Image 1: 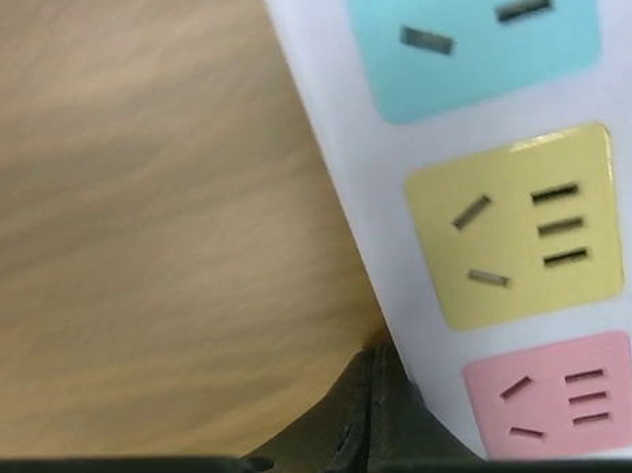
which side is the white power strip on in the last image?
right
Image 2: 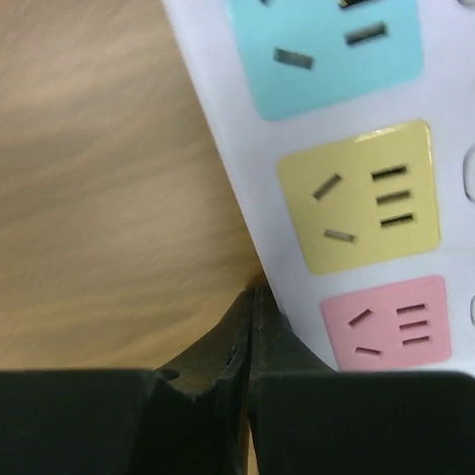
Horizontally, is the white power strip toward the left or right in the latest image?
right
